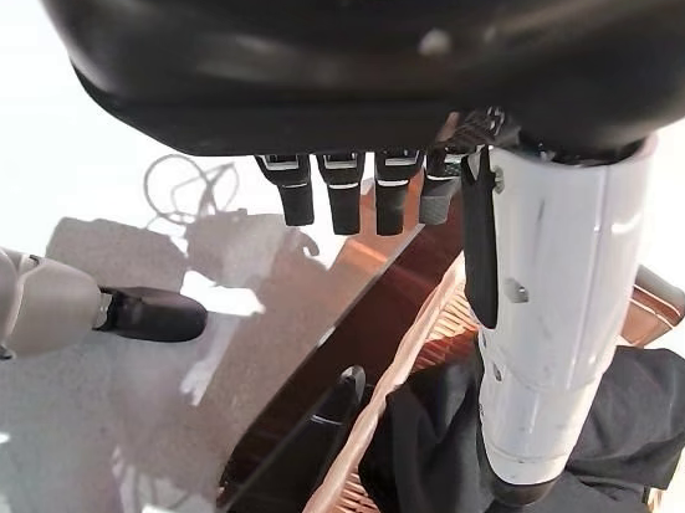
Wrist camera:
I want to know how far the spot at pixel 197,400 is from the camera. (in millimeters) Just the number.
529
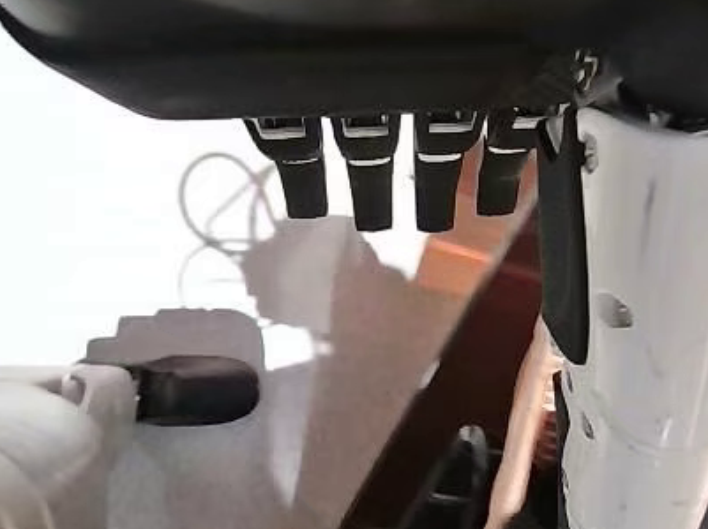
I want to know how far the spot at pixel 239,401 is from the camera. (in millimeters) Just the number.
542
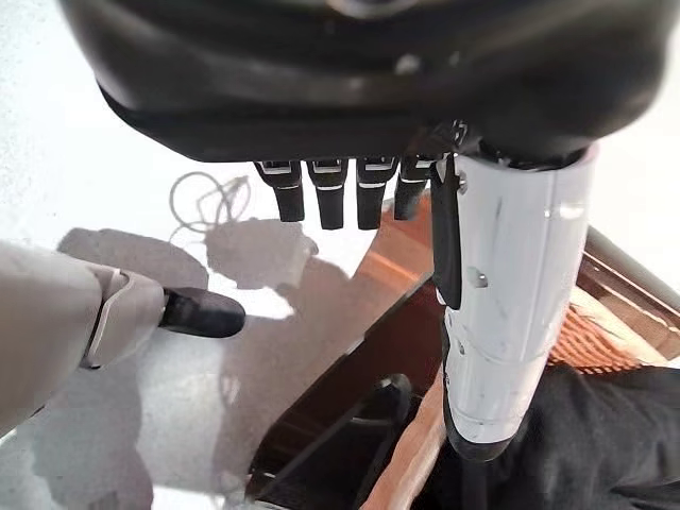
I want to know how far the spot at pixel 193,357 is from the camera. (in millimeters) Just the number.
479
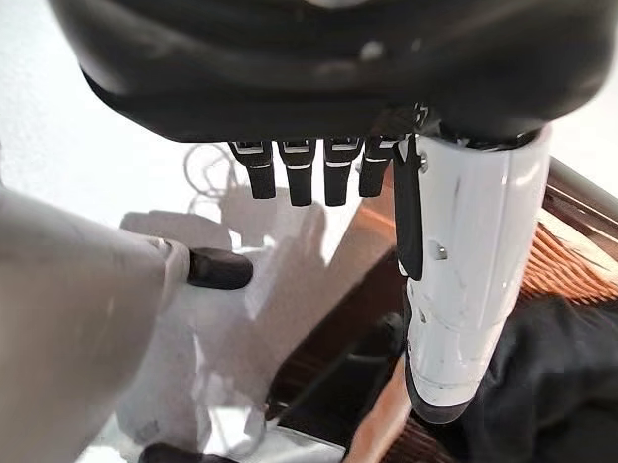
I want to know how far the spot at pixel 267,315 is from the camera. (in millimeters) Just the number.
542
